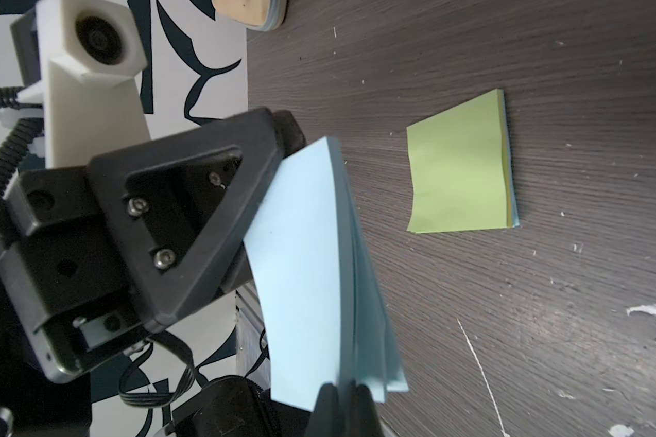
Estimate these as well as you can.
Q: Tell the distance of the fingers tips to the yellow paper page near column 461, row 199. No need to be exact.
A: around 0.16 m
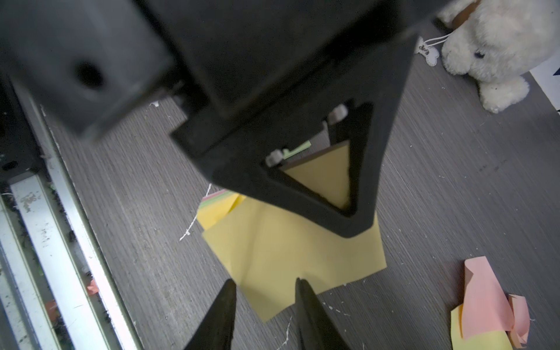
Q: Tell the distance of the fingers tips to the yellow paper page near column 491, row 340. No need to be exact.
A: around 0.30 m
